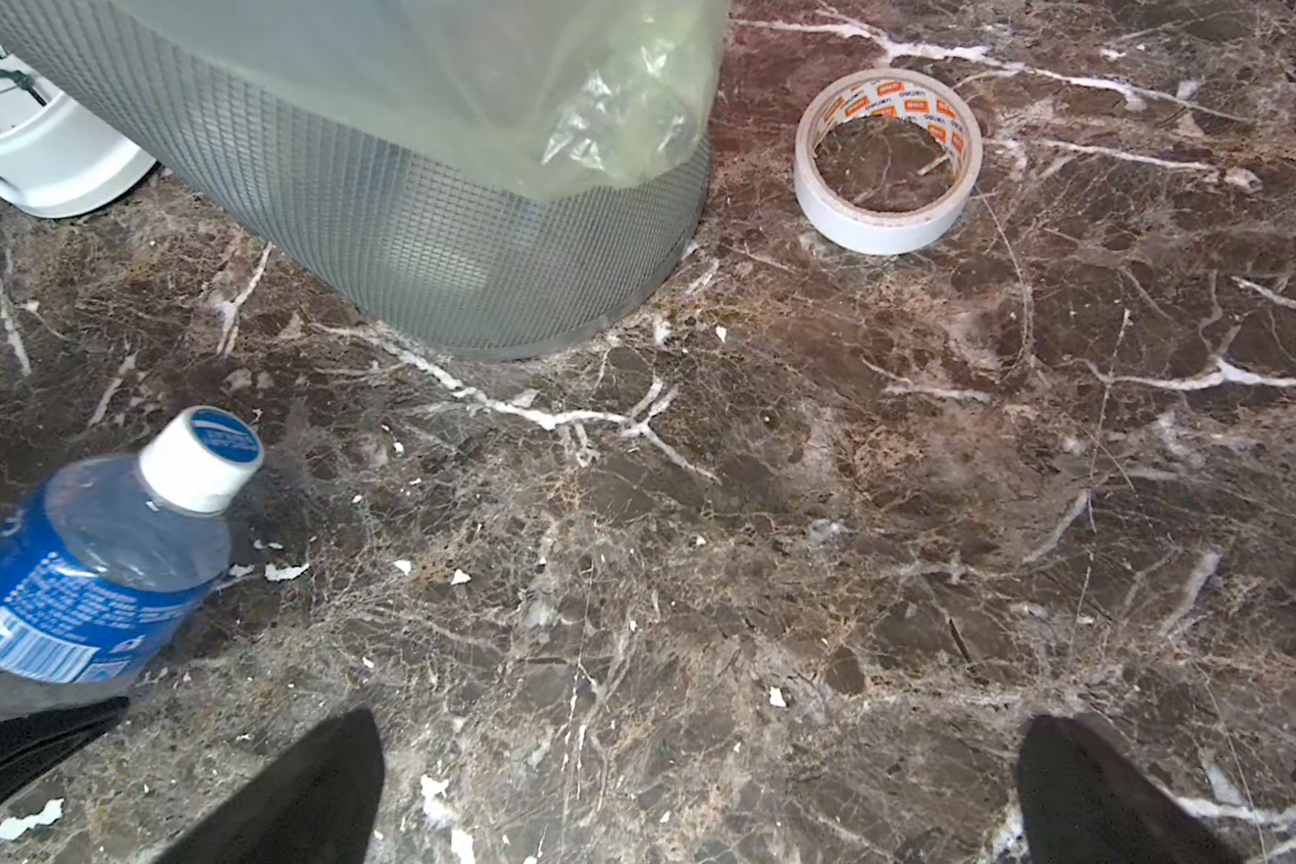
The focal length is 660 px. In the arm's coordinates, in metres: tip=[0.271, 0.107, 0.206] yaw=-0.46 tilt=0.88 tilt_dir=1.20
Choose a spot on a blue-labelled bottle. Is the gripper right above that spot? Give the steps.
Blue-labelled bottle: pixel (77, 588)
Spot straight below the gripper: (738, 707)
Error right in the image: about -0.209 m
Error up in the image: about 0.036 m
Image right, in the arm's axes = (cos(yaw), sin(yaw)) = (cos(-0.46), sin(-0.46)) = (0.896, -0.444)
Image up, in the arm's axes = (-sin(yaw), cos(yaw)) = (0.444, 0.896)
Move = error right * image right + error up * image up = -0.209 * (0.896, -0.444) + 0.036 * (0.444, 0.896) = (-0.171, 0.125) m
Target = tip + move = (0.271, 0.107) + (-0.171, 0.125) = (0.100, 0.232) m
Distance to move = sqrt((-0.171)^2 + 0.125^2) = 0.212 m
Lined up (within 0.02 m)? 0.212 >= 0.02, so no
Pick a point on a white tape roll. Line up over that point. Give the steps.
White tape roll: pixel (881, 90)
Spot straight below the gripper: (738, 707)
Error right in the image: about 0.086 m
Error up in the image: about 0.278 m
Image right, in the arm's axes = (cos(yaw), sin(yaw)) = (cos(-0.46), sin(-0.46)) = (0.896, -0.444)
Image up, in the arm's axes = (-sin(yaw), cos(yaw)) = (0.444, 0.896)
Move = error right * image right + error up * image up = 0.086 * (0.896, -0.444) + 0.278 * (0.444, 0.896) = (0.200, 0.211) m
Target = tip + move = (0.271, 0.107) + (0.200, 0.211) = (0.471, 0.318) m
Distance to move = sqrt(0.200^2 + 0.211^2) = 0.291 m
Lined up already (within 0.02 m)? 0.291 >= 0.02, so no
